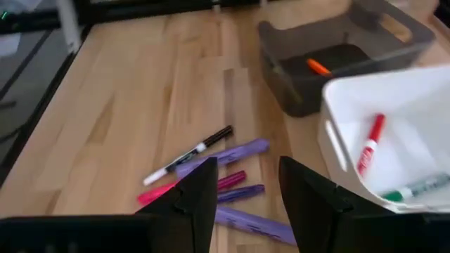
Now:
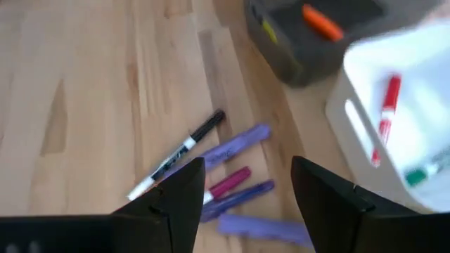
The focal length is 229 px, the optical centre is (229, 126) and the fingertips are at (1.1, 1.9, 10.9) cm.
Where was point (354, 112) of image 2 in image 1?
[331, 130]
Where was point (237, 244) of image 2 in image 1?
[225, 235]
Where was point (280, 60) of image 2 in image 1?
[282, 92]
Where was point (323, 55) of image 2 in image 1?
[316, 90]
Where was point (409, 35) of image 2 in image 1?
[388, 76]
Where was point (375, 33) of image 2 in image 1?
[358, 74]
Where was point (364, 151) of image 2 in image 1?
[340, 164]
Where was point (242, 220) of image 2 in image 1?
[234, 214]
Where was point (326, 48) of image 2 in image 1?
[314, 81]
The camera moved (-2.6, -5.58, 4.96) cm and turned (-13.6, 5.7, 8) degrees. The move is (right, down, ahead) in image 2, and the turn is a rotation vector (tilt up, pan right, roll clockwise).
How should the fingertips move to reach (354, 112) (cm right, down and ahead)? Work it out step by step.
In image 1: (331, 130)
Lens distortion: small
Corrected for the turn = (331, 130) rotated by (13.6, -5.7, -8) degrees = (303, 63)
Parallax in x = 303 - 354 = -51 px
Pixels from centre = 303 - 229 = 74 px
Depth = (focal length · move right - pixels from centre · move ahead) / parallax = (229 · (-2.6) - 74 · 4.96) / (-51) = (-595.4 - 367.04) / (-51) = -962.44 / (-51) = 18.9 cm
Right of the camera = (x - centre x) · depth / focal length = (354 - 229) · 18.9 / 229 = 10.3 cm
Down from the camera = (y - centre y) · depth / focal length = (112 - 126) · 18.9 / 229 = -1.2 cm
Offset = (right, down, depth) - fingertips = (10.3, -1.2, 18.9) - (1.1, 1.9, 10.9) = (9.2, -3.1, 8.0) cm
Is that point where the fingertips would close? no
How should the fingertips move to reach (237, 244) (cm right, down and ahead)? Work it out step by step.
In image 1: (225, 235)
Lens distortion: small
Corrected for the turn = (225, 235) rotated by (13.6, -5.7, -8) degrees = (214, 176)
Parallax in y = 176 - 244 = -68 px
Pixels from centre = 176 - 126 = 50 px
Depth = (focal length · move down - pixels from centre · move ahead) / parallax = (229 · (-5.58) - 50 · 4.96) / (-68) = (-1277.82 - 248) / (-68) = -1525.82 / (-68) = 22.4 cm
Right of the camera = (x - centre x) · depth / focal length = (237 - 229) · 22.4 / 229 = 0.8 cm
Down from the camera = (y - centre y) · depth / focal length = (244 - 126) · 22.4 / 229 = 11.5 cm
Offset = (right, down, depth) - fingertips = (0.8, 11.5, 22.4) - (1.1, 1.9, 10.9) = (-0.3, 9.6, 11.5) cm
Is that point where the fingertips would close? no
